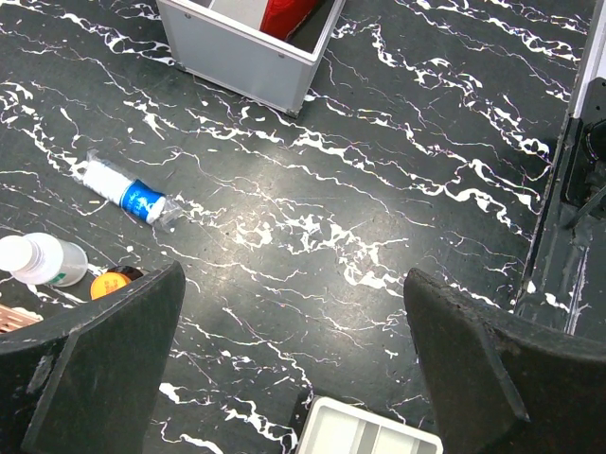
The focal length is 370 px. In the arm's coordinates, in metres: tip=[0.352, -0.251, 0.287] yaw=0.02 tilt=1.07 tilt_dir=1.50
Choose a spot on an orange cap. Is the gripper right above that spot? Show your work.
Orange cap: at (106, 283)
Where the gripper would land: (254, 293)
Gap right in the picture ≈ -0.126 m
Gap up in the picture ≈ 0.004 m
Picture right, in the arm's axes = (cos(yaw), sin(yaw)) = (cos(0.02), sin(0.02)) = (1.000, 0.020)
Picture up, in the arm's axes = (-sin(yaw), cos(yaw)) = (-0.020, 1.000)
Move = gap right * picture right + gap up * picture up = -0.126 * (1.000, 0.020) + 0.004 * (-0.020, 1.000) = (-0.126, 0.001) m
New position = tip + move = (0.352, -0.251) + (-0.126, 0.001) = (0.226, -0.250) m
Length of the move = sqrt((-0.126)^2 + 0.001^2) = 0.126 m
Lined up (within 0.02 m)? 0.126 >= 0.02, so no
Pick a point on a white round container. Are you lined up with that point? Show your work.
White round container: at (39, 259)
Where the gripper would land: (254, 293)
Gap right in the picture ≈ -0.187 m
Gap up in the picture ≈ 0.023 m
Picture right, in the arm's axes = (cos(yaw), sin(yaw)) = (cos(0.02), sin(0.02)) = (1.000, 0.020)
Picture up, in the arm's axes = (-sin(yaw), cos(yaw)) = (-0.020, 1.000)
Move = gap right * picture right + gap up * picture up = -0.187 * (1.000, 0.020) + 0.023 * (-0.020, 1.000) = (-0.187, 0.019) m
New position = tip + move = (0.352, -0.251) + (-0.187, 0.019) = (0.165, -0.232) m
Length of the move = sqrt((-0.187)^2 + 0.019^2) = 0.188 m
Lined up (within 0.02 m)? 0.188 >= 0.02, so no
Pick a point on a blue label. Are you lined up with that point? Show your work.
Blue label: at (137, 200)
Where the gripper would land: (254, 293)
Gap right in the picture ≈ -0.125 m
Gap up in the picture ≈ 0.092 m
Picture right, in the arm's axes = (cos(yaw), sin(yaw)) = (cos(0.02), sin(0.02)) = (1.000, 0.020)
Picture up, in the arm's axes = (-sin(yaw), cos(yaw)) = (-0.020, 1.000)
Move = gap right * picture right + gap up * picture up = -0.125 * (1.000, 0.020) + 0.092 * (-0.020, 1.000) = (-0.127, 0.089) m
New position = tip + move = (0.352, -0.251) + (-0.127, 0.089) = (0.225, -0.162) m
Length of the move = sqrt((-0.127)^2 + 0.089^2) = 0.155 m
Lined up (within 0.02 m)? 0.155 >= 0.02, so no
